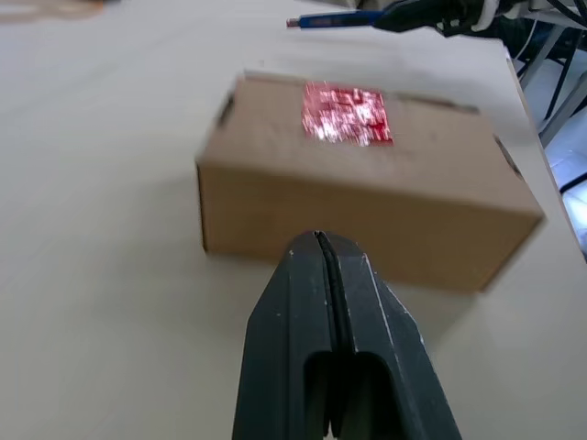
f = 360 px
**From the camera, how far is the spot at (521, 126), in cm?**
Roughly 35.6 cm from the viewpoint.

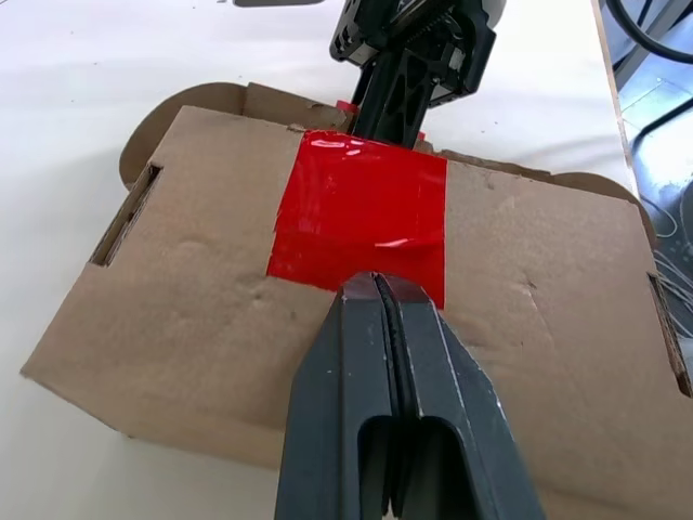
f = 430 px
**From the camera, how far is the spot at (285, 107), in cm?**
Roughly 15.5 cm from the viewpoint.

